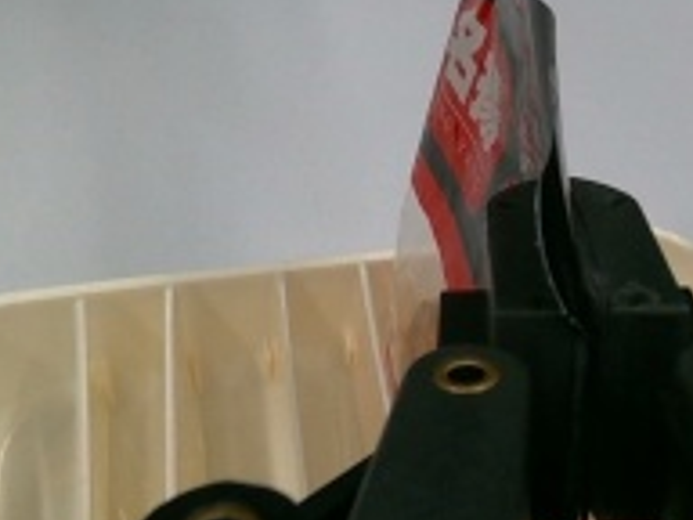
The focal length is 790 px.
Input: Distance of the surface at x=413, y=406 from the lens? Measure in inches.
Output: 2.6in
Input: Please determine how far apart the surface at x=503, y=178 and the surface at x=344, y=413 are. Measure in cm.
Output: 15.6cm
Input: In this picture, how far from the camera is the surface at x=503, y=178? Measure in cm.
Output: 11.4cm
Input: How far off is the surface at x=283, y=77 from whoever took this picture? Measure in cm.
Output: 34.4cm
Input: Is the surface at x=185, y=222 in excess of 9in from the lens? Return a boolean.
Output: true
